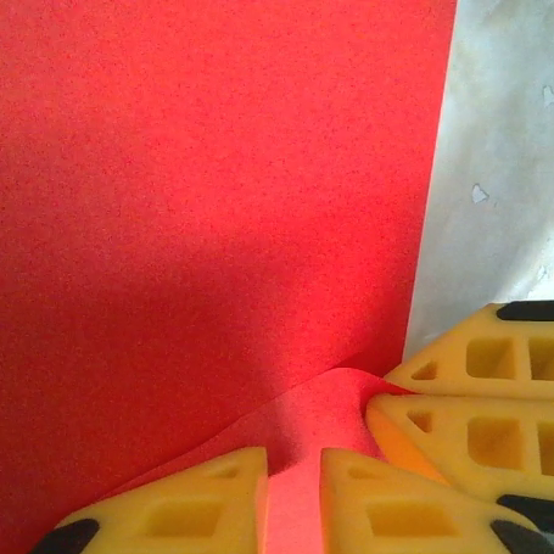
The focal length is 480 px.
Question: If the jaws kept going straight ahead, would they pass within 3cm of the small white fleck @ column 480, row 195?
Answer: no

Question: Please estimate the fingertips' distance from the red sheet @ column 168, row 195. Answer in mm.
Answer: 58mm

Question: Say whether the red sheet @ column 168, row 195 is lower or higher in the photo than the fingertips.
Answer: higher

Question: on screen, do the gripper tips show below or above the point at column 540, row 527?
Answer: above

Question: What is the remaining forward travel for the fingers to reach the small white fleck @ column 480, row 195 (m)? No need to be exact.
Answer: 0.07m

